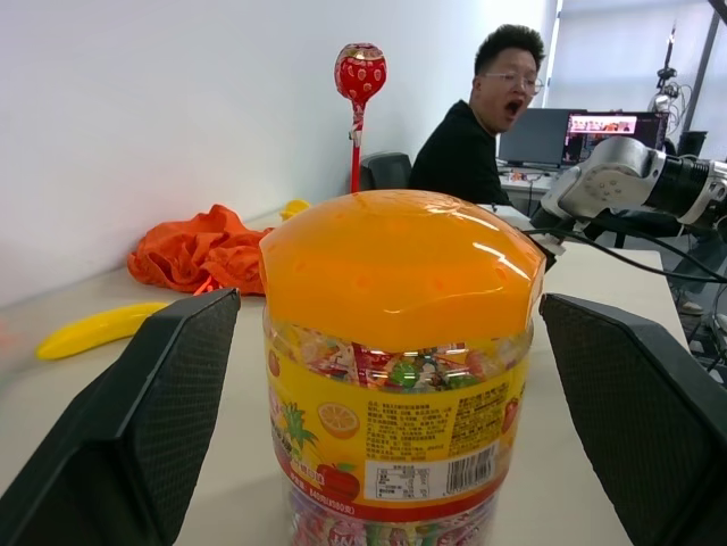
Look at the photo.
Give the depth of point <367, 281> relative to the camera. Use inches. 6.1 inches
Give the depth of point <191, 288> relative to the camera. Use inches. 24.5 inches
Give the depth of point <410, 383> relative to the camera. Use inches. 5.9 inches
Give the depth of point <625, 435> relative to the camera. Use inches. 2.8 inches
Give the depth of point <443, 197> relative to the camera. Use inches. 8.5 inches
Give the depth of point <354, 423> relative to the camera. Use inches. 6.3 inches
